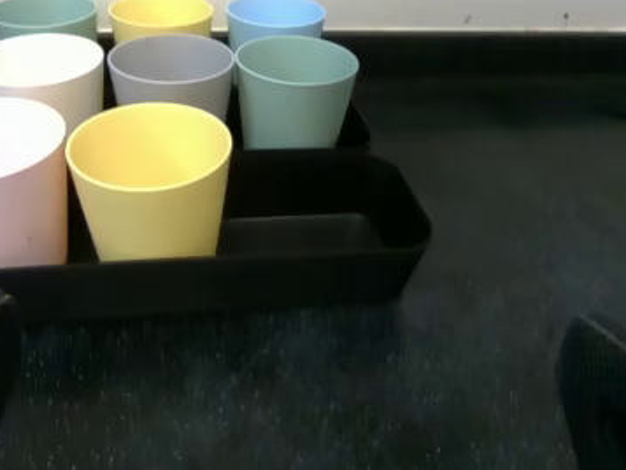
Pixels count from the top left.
(1) Were the photo reflected across its vertical midline, where would the white cup @ 44,65 end up, left or right?
Solution: Right
(2) After a horizontal flip (left swapped with right), which half of the image would the white cup @ 44,65 be in, right or left?
Solution: Right
(3) The pale yellow cup @ 149,149 never gets reached by a sideways scan starting at the image centre if the scan goes which way, left or right?
Solution: Right
